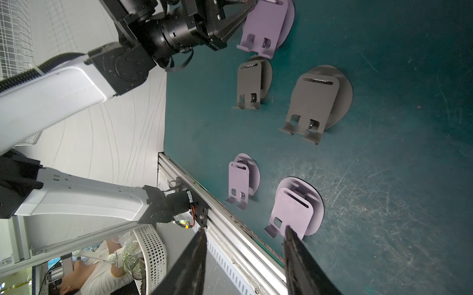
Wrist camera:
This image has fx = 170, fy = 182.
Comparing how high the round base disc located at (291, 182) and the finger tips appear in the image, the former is higher.
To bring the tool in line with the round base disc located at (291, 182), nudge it right.
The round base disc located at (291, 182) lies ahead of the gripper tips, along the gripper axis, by 162 mm.
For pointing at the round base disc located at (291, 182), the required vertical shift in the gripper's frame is down.
